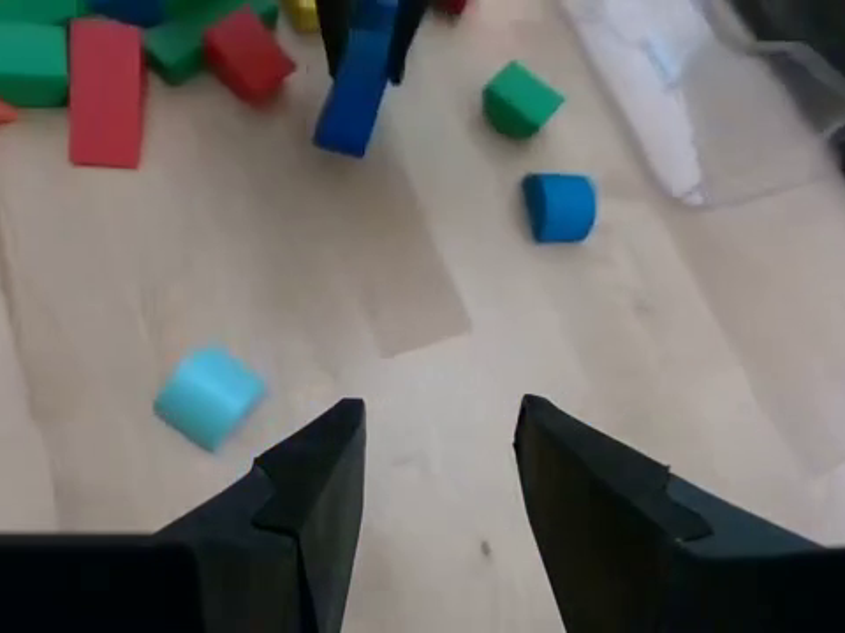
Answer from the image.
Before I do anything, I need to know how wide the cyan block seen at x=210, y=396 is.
3.4 cm
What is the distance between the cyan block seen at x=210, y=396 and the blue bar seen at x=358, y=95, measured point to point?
14.5 cm
